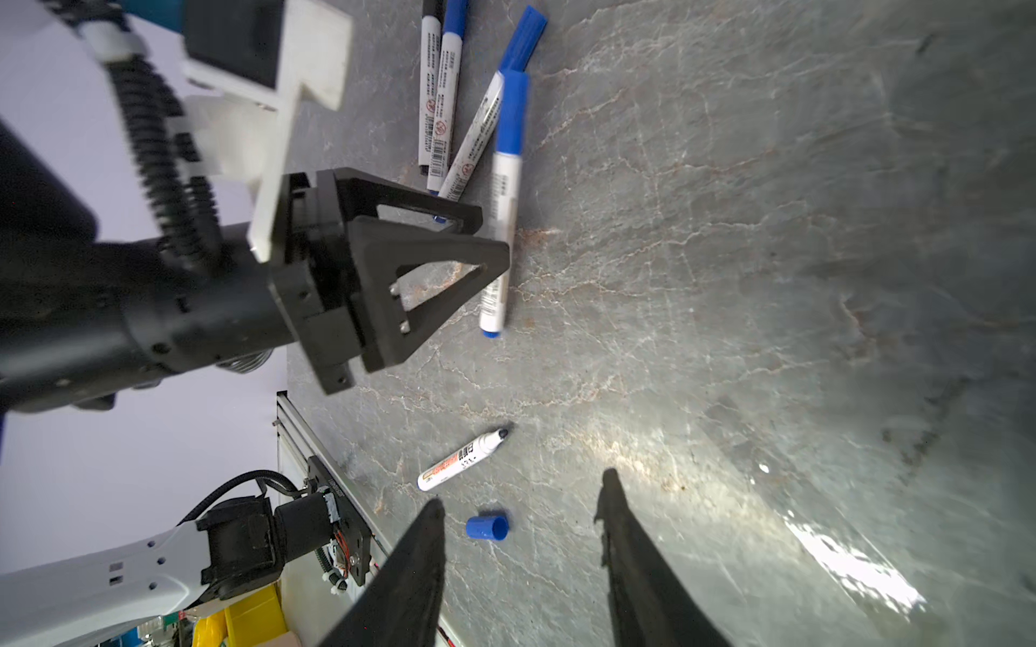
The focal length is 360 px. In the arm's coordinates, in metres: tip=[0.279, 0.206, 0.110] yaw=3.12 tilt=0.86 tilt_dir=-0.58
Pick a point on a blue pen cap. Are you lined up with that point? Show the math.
Blue pen cap: at (516, 79)
Going straight down, the gripper lands at: (673, 422)
Gap right in the image ~ -0.081 m
Gap up in the image ~ 0.163 m
Image right, in the arm's axes = (cos(yaw), sin(yaw)) = (cos(3.12), sin(3.12)) = (-1.000, 0.022)
Image up, in the arm's axes = (-sin(yaw), cos(yaw)) = (-0.022, -1.000)
Move = gap right * image right + gap up * image up = -0.081 * (-1.000, 0.022) + 0.163 * (-0.022, -1.000) = (0.077, -0.165) m
Target = tip + move = (0.279, 0.206) + (0.077, -0.165) = (0.356, 0.041) m
Length of the move = sqrt(0.077**2 + (-0.165)**2) = 0.182 m
Lined up (within 0.02 m)? 0.182 >= 0.02, so no
